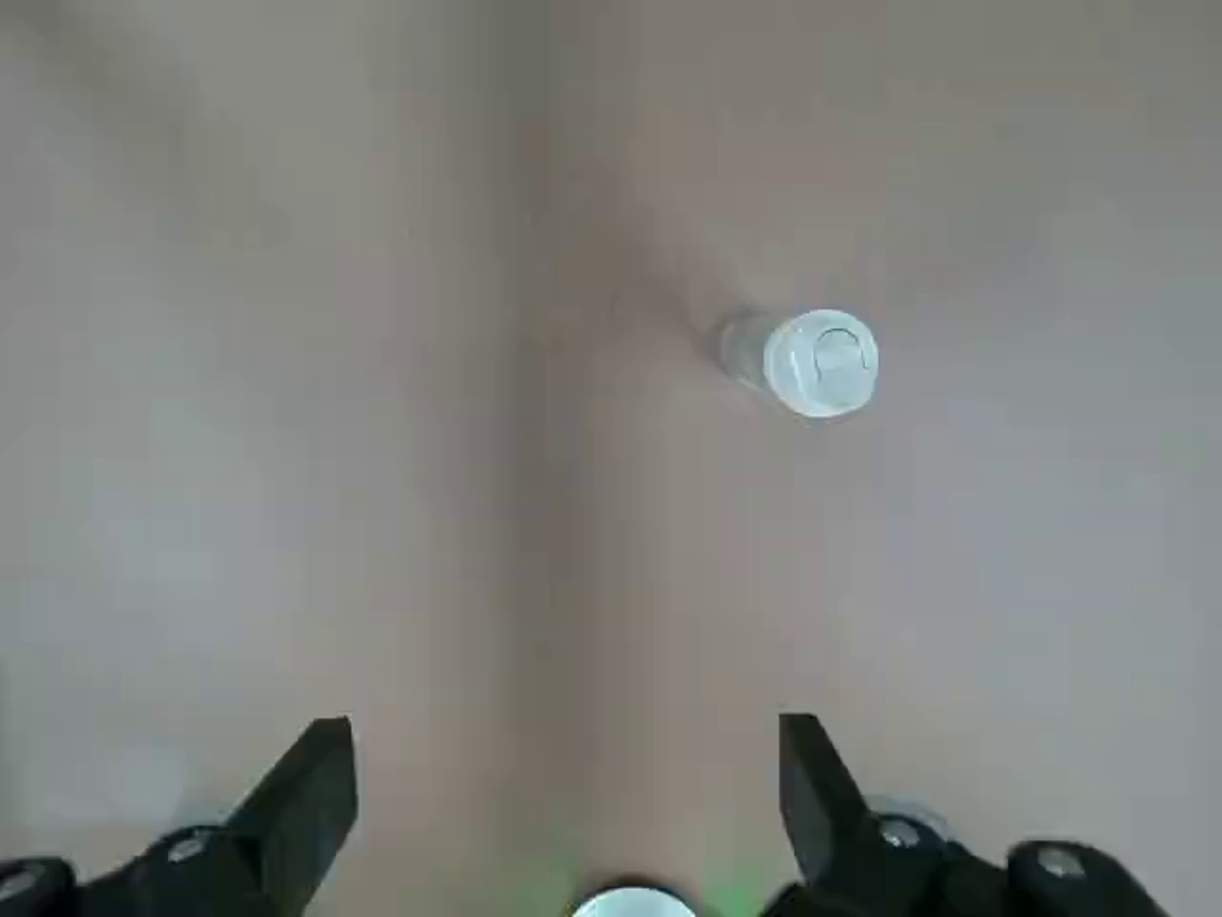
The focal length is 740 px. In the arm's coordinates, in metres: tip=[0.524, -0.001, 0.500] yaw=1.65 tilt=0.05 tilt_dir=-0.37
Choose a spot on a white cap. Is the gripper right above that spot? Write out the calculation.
White cap: at (821, 358)
Going straight down, the gripper lands at: (619, 431)
Error right in the image ≈ 0.111 m
Error up in the image ≈ 0.068 m
Image right, in the arm's axes = (cos(yaw), sin(yaw)) = (cos(1.65), sin(1.65)) = (-0.079, 0.997)
Image up, in the arm's axes = (-sin(yaw), cos(yaw)) = (-0.997, -0.079)
Move = error right * image right + error up * image up = 0.111 * (-0.079, 0.997) + 0.068 * (-0.997, -0.079) = (-0.077, 0.105) m
New position = tip + move = (0.524, -0.001) + (-0.077, 0.105) = (0.447, 0.104) m
Length of the move = sqrt((-0.077)^2 + 0.105^2) = 0.130 m
Lined up (within 0.02 m)? 0.130 >= 0.02, so no
